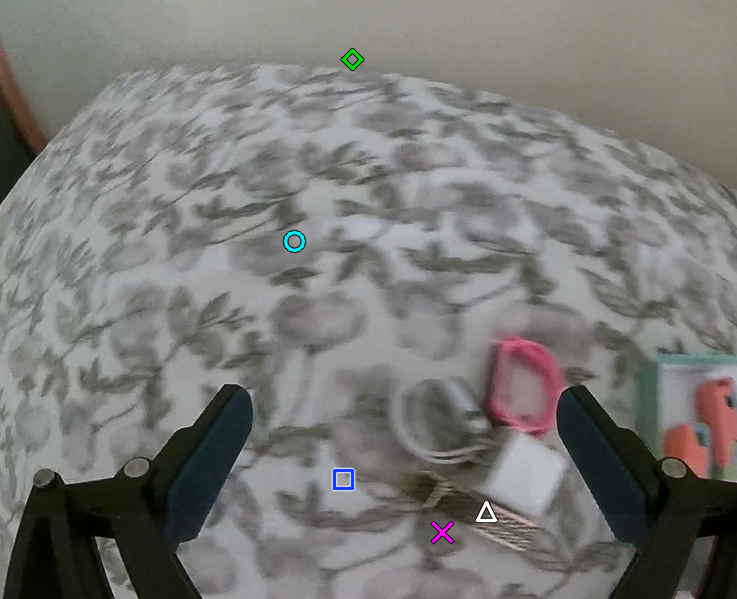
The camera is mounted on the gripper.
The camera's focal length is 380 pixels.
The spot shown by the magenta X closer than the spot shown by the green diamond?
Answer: Yes
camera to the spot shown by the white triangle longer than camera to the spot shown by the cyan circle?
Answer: No
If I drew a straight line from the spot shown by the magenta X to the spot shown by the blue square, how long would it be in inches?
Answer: Approximately 2.7 inches
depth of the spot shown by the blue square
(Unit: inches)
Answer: Approximately 8.3 inches
